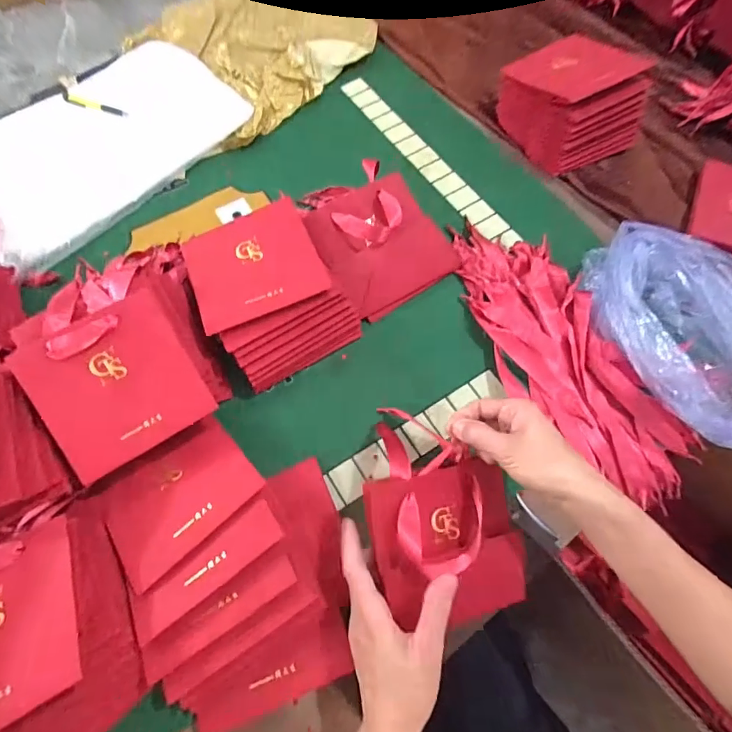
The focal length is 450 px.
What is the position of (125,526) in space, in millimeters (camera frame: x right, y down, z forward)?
(-229, 153, 430)

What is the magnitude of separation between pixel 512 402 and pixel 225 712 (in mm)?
370

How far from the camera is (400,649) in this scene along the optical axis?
0.339m

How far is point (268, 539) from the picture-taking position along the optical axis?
40.3 cm

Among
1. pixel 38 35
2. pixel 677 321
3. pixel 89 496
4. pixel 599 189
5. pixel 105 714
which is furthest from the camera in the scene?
pixel 38 35

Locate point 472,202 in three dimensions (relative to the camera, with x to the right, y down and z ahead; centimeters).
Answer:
(14.5, -22.2, 61.4)

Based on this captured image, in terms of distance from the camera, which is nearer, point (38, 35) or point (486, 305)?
point (486, 305)

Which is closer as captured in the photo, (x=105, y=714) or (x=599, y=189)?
(x=105, y=714)

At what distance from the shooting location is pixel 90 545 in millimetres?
425

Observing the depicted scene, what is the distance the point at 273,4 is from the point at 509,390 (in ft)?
2.595

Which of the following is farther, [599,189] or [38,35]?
[38,35]

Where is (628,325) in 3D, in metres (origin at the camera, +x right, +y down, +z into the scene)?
(0.272, -0.042, 0.467)

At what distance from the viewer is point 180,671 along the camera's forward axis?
37.5cm

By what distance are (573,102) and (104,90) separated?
2.238ft

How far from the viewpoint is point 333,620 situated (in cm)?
40.8

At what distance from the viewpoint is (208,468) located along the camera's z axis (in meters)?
0.448

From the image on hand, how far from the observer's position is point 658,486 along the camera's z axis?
0.458 metres

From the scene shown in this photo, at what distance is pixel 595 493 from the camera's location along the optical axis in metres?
0.347

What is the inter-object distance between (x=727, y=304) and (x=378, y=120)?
0.521 meters

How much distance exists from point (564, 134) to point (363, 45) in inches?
14.71

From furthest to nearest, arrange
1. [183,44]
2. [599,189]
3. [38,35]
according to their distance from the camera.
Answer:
[38,35]
[183,44]
[599,189]

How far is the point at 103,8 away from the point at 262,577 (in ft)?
6.875

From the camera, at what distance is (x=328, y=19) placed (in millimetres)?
764
